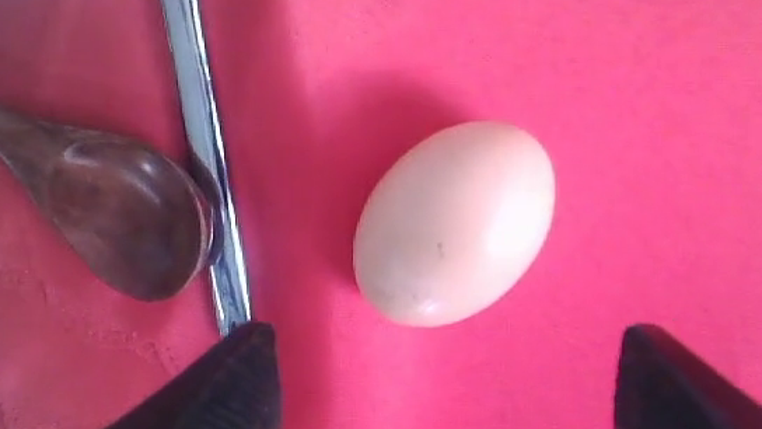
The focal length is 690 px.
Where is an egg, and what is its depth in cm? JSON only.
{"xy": [455, 219], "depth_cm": 15.6}
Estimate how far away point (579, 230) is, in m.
0.191
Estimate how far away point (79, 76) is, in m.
0.193
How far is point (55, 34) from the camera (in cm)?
19.0
